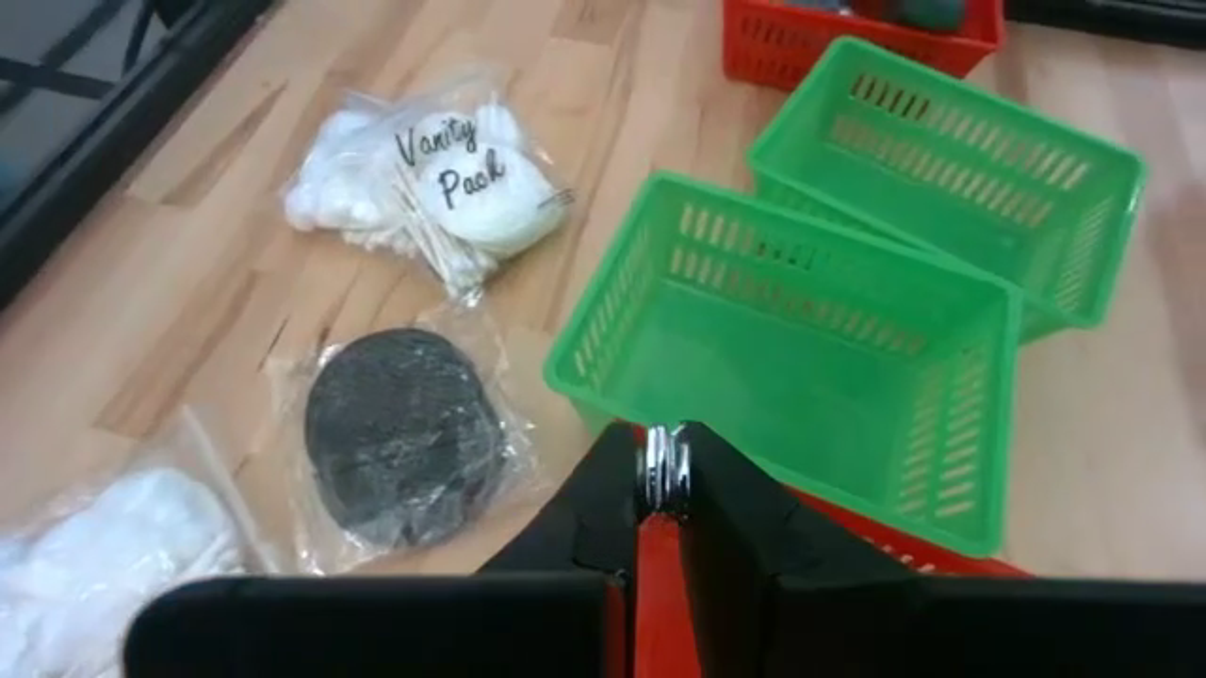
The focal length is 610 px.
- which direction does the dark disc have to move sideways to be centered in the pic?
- Right.
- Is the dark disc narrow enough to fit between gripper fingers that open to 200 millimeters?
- Yes.
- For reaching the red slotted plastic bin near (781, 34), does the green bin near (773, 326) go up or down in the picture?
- Up.
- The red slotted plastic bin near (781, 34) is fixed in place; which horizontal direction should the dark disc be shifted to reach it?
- Right.
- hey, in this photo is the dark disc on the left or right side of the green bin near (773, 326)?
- Left.
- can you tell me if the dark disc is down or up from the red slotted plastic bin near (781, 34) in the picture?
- Down.
